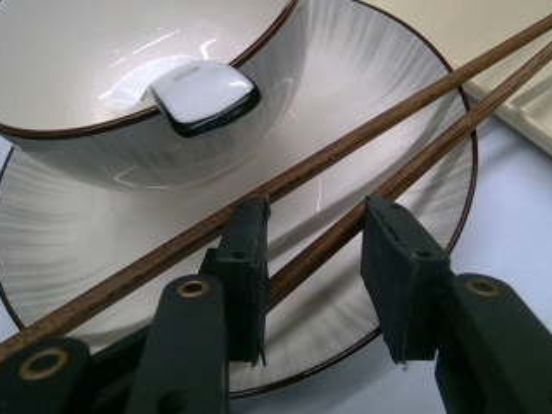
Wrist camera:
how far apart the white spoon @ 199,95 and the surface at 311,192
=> Straight line: 8.8 cm.
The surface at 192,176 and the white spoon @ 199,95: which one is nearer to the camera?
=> The closer one is the white spoon @ 199,95.
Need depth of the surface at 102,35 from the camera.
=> The surface at 102,35 sits about 15.6 cm away.
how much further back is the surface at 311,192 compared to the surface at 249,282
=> About 8.0 cm.
